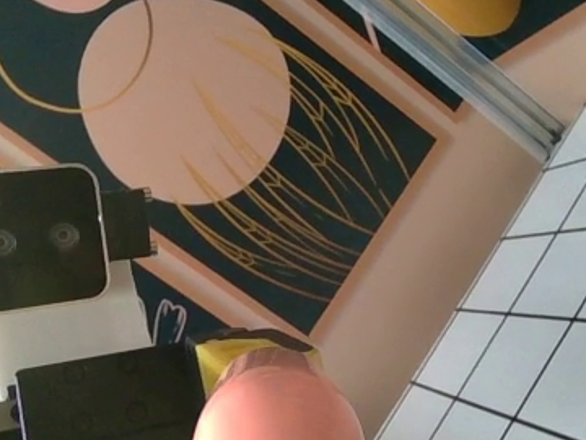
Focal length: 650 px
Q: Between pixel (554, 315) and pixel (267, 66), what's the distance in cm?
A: 44.9 centimetres
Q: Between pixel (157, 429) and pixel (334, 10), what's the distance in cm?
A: 73.8 centimetres
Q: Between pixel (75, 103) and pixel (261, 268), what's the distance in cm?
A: 29.0 centimetres
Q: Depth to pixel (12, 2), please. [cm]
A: 75.5 centimetres
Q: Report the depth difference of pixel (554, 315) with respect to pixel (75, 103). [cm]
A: -17.6 centimetres
